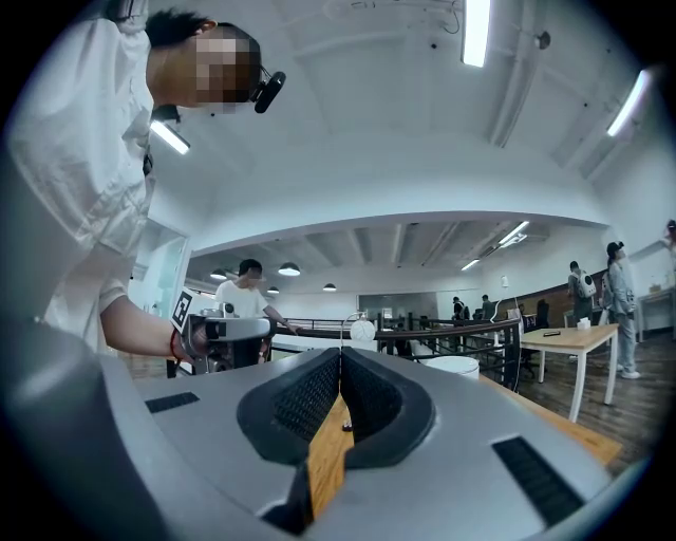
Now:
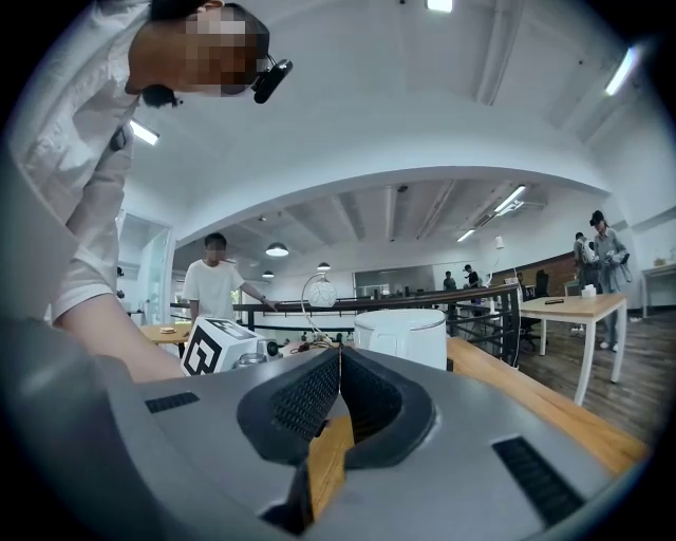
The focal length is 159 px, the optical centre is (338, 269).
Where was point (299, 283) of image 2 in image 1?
[304, 302]
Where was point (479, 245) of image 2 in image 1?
[482, 274]
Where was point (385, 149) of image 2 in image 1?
[406, 190]
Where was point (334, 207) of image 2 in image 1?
[346, 232]
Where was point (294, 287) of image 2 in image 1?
[299, 305]
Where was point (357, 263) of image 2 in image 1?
[362, 286]
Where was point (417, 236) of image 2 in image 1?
[422, 262]
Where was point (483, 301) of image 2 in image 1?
[486, 333]
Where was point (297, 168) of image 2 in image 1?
[323, 199]
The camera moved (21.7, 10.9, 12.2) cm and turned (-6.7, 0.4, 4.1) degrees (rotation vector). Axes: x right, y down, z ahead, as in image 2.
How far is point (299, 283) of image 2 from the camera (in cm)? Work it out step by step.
In image 1: (304, 302)
Lens distortion: small
Corrected for the turn = (304, 302) rotated by (6.7, -0.4, -4.1) degrees = (305, 285)
Shift in x = 305 - 299 = 6 px, too small to triangulate
Depth ≈ 668.2 cm
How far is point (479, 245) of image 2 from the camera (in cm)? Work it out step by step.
In image 1: (482, 274)
Lens distortion: too large to triangulate
Depth ≈ 553.2 cm
